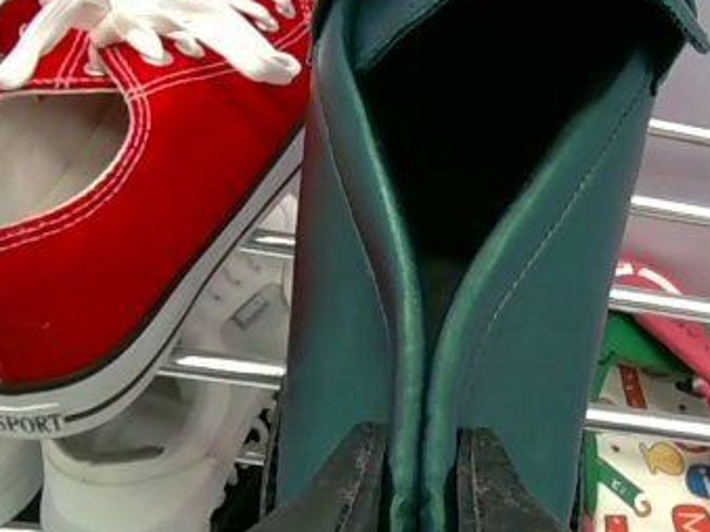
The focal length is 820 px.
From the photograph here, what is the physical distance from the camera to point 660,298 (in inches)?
12.26

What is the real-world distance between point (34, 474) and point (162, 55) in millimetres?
224

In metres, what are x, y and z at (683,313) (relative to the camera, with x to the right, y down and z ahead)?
(0.131, 0.018, 0.313)

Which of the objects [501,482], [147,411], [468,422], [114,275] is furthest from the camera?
[147,411]

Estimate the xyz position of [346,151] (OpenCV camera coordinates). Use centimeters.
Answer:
(-0.1, -1.9, 14.4)

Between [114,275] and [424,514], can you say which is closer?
[424,514]

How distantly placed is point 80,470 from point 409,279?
245 mm

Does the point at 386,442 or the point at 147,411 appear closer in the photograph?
the point at 386,442

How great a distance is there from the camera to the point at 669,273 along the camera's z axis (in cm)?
47.6

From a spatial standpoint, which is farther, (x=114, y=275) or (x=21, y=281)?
(x=114, y=275)

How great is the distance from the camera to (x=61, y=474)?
1.106 ft

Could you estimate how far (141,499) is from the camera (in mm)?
345

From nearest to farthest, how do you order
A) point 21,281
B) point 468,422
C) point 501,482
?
1. point 501,482
2. point 468,422
3. point 21,281

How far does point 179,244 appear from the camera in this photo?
25.0 centimetres

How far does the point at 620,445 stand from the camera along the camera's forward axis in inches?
15.87

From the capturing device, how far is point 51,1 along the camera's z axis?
24.5 centimetres

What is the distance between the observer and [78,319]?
0.723 ft

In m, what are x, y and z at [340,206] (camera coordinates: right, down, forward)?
(-0.002, -0.010, 0.149)

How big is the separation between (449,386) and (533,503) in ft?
0.09

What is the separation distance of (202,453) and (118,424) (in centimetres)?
3.7

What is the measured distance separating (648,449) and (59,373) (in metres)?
0.30

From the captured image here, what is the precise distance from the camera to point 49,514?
1.181 ft

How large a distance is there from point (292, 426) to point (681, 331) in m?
0.29
